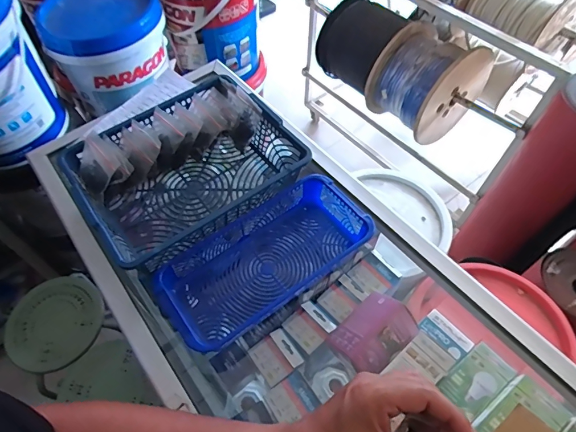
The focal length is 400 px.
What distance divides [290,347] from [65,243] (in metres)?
0.901

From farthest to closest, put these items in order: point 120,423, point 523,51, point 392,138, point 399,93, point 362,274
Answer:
1. point 392,138
2. point 399,93
3. point 523,51
4. point 362,274
5. point 120,423

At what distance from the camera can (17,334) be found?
44.39 inches

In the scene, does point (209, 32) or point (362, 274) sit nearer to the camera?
point (362, 274)

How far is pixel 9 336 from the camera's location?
3.667 feet

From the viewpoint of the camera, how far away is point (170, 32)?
107.5cm

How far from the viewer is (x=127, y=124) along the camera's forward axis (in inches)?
21.95

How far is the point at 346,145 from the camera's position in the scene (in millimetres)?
2194

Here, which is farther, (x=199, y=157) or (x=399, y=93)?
(x=399, y=93)

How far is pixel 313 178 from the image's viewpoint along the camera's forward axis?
0.557 metres

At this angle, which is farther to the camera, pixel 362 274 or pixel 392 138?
pixel 392 138

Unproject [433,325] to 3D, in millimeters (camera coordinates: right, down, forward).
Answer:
(212, 161, 603)

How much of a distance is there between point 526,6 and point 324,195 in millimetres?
1094

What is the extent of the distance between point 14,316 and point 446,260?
1.223 meters

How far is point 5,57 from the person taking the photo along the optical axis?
70.7 cm

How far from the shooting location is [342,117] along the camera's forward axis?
2227mm

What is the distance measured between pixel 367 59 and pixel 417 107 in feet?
1.256

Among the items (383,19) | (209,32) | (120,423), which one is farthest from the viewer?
(383,19)

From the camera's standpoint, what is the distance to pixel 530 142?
4.008ft

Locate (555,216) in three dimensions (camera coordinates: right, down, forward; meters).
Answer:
(0.834, 0.003, 1.323)

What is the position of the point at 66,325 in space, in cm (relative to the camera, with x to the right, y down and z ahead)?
(-66.8, 33.0, 114.1)

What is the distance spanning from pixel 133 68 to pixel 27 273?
3.063ft

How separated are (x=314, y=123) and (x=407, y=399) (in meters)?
2.035
